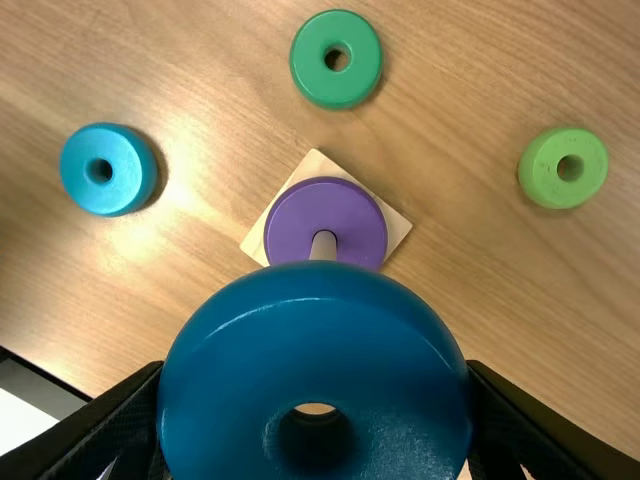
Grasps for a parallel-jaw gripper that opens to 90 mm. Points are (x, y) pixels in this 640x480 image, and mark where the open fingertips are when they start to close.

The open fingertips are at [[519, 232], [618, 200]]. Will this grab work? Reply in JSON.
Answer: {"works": false, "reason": "slips"}

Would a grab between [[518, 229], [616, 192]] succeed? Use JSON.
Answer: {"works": false, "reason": "slips"}

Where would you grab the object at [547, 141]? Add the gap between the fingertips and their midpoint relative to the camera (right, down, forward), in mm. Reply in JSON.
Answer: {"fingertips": [[546, 221], [561, 111]], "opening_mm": 74, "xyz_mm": [162, -50, 259]}

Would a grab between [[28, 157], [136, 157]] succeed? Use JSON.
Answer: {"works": false, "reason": "finger_hits_object"}

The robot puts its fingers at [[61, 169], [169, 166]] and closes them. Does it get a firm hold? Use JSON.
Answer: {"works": true}

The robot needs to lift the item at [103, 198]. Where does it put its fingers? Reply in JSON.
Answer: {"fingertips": [[106, 107], [122, 229]]}

